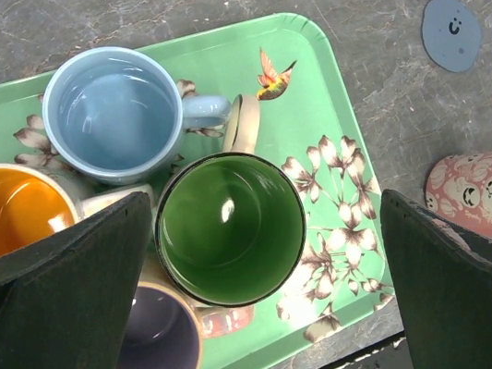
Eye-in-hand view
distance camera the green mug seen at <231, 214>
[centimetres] Somewhere near 36.4 cm.
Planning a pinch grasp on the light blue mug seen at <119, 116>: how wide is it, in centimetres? My estimate is 9.5 cm.
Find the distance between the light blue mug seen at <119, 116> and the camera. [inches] 13.8 in or so.
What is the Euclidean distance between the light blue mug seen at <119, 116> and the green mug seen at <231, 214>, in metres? approx 0.131 m
